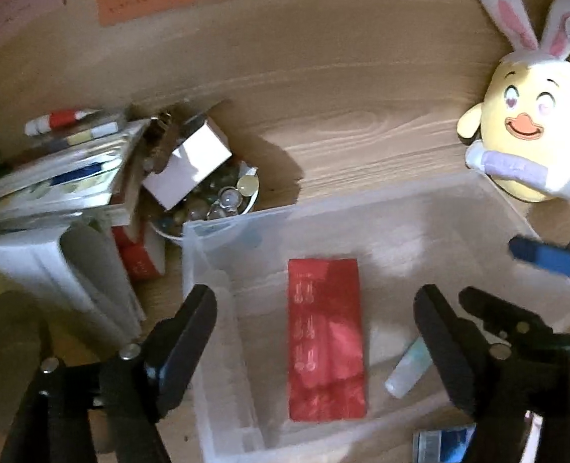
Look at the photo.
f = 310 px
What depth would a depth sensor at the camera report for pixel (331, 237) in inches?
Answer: 10.0 inches
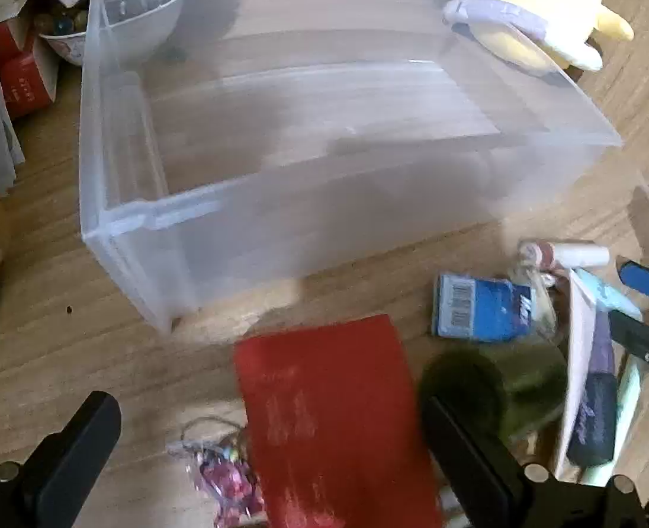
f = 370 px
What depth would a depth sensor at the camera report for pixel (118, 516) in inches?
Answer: 3.7 inches
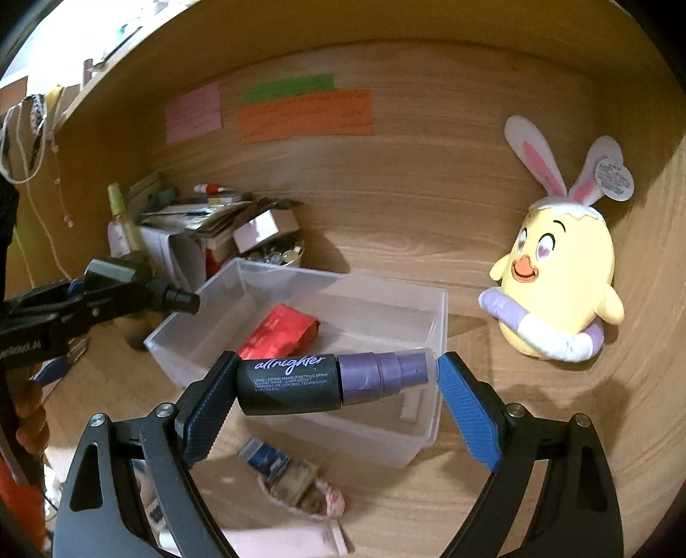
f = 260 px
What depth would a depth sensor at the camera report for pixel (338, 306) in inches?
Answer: 11.9 inches
